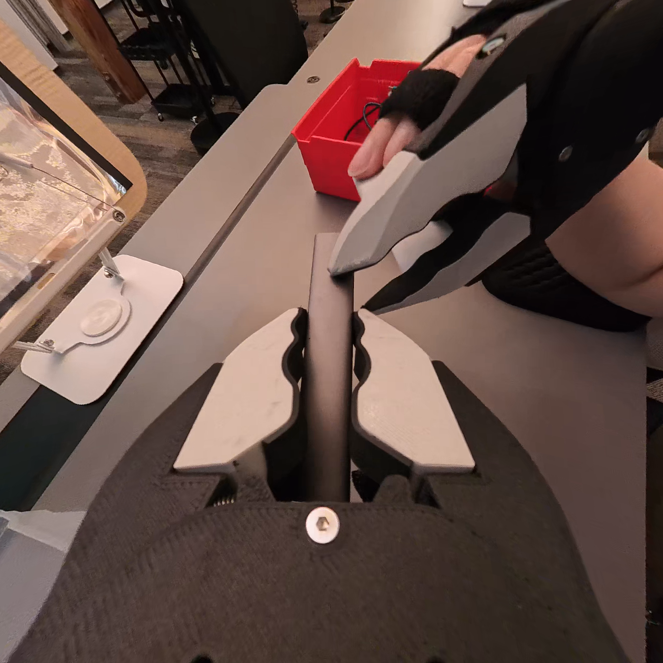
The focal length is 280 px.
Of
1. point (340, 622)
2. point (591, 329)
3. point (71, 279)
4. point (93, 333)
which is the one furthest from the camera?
point (93, 333)

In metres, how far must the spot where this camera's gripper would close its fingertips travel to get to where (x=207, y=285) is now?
0.35

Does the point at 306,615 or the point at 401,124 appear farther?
the point at 401,124

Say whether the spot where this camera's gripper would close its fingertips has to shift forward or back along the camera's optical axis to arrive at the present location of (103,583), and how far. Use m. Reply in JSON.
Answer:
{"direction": "back", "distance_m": 0.098}

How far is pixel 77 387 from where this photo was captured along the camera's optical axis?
37.7 cm

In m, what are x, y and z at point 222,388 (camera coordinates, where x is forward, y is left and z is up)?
(0.084, 0.033, -0.017)

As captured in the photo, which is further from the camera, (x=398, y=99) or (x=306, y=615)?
(x=398, y=99)

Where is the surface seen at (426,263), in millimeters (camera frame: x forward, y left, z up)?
(143, -49, 35)

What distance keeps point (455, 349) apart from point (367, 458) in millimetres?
300

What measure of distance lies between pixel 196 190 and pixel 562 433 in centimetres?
67.3

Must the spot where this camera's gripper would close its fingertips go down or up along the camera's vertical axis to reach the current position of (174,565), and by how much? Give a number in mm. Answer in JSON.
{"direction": "down", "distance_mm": 47}

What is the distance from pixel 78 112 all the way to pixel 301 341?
14.66 inches

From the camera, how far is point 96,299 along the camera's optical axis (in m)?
0.44

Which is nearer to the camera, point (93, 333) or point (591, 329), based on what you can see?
point (591, 329)

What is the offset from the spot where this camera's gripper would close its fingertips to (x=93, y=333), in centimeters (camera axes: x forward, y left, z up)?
(25.9, 34.5, -1.1)

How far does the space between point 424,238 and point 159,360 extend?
1.239ft

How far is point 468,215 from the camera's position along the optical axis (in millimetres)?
138

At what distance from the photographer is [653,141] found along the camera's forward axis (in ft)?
4.46

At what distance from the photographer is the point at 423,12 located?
79.3cm

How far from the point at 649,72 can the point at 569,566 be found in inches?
6.49

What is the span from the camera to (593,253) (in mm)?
281

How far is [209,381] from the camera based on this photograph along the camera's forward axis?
0.284 feet

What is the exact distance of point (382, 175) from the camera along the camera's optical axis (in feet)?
0.36

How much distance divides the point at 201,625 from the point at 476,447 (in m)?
0.06

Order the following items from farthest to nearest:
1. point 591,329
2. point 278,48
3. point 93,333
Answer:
1. point 278,48
2. point 93,333
3. point 591,329

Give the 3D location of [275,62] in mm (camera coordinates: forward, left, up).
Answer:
(844, 169, 815)

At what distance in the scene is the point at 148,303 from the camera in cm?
42.5
